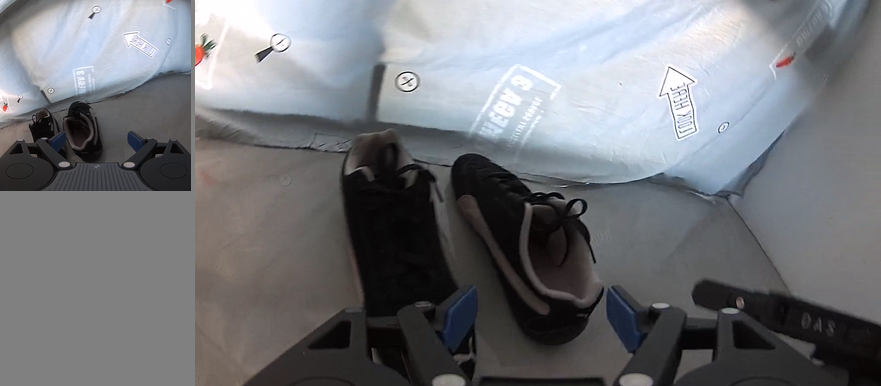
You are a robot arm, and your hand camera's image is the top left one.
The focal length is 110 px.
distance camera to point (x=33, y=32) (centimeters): 30
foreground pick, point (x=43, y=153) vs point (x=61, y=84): point (x=43, y=153)
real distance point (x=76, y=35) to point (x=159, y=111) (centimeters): 38
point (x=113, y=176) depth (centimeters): 4
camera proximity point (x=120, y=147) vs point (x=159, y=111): point (x=120, y=147)
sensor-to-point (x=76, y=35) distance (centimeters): 34
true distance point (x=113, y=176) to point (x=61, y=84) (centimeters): 45
